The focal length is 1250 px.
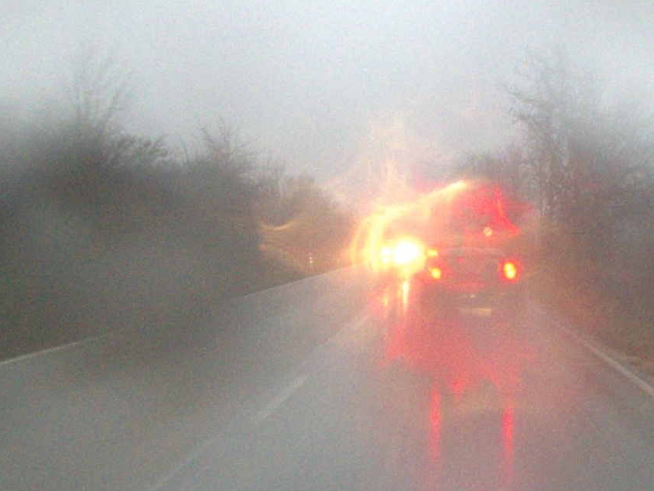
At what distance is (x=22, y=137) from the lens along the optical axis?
103 feet

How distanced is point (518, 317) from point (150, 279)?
22810 mm

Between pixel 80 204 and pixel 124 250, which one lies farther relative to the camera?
pixel 124 250

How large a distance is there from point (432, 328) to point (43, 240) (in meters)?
17.9

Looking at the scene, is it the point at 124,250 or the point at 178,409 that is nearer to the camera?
the point at 178,409

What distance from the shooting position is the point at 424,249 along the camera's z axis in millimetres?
49732

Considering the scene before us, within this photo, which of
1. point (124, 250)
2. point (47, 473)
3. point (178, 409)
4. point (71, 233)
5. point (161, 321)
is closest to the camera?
point (47, 473)

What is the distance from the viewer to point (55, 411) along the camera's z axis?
12030 mm

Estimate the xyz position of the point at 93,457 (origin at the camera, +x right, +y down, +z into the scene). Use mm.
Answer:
(-1648, 1439, 9183)

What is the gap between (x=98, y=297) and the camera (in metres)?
32.2

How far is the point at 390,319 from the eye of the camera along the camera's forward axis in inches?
736

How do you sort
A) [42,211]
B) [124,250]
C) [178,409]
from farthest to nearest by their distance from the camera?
[124,250], [42,211], [178,409]

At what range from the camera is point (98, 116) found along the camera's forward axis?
1469 inches

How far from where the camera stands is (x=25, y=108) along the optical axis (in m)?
32.3

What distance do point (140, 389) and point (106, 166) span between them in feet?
80.7

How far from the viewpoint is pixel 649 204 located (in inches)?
1699

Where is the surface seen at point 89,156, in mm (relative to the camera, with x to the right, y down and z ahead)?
(-6803, -2451, 37210)

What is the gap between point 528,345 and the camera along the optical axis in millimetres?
18427

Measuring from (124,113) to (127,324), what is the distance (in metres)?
14.6

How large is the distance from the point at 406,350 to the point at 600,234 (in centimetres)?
2955

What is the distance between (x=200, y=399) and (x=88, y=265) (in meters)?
23.8

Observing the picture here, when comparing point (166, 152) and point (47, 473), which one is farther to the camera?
point (166, 152)

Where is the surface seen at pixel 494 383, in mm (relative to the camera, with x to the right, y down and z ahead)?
(2481, 1962, 18418)
